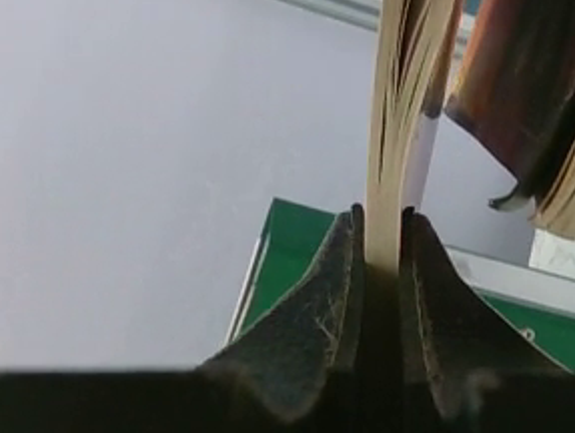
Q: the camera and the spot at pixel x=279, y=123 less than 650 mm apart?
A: No.
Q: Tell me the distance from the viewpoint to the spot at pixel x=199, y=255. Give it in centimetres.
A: 88 cm.
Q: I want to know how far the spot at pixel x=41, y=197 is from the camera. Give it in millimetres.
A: The spot at pixel x=41, y=197 sits about 857 mm away.
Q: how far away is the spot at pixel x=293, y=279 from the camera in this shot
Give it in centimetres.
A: 54 cm, roughly.
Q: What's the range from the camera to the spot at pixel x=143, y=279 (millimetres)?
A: 870 mm.
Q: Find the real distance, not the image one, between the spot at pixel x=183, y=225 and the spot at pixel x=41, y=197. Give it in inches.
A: About 6 in apart.
